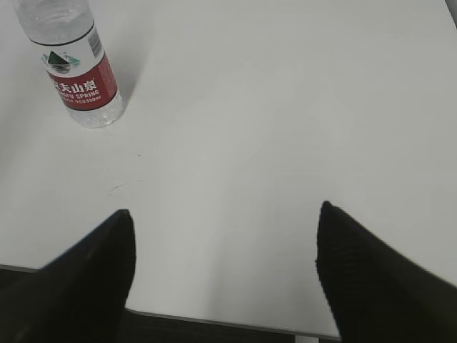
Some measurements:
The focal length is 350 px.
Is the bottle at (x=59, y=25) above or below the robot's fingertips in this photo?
Above.
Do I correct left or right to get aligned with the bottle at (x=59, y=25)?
Left.
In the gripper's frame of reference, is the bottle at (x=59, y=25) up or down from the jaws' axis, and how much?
51 mm up.
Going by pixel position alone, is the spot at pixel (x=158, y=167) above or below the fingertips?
Above.
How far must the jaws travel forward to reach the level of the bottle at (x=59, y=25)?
About 244 mm.
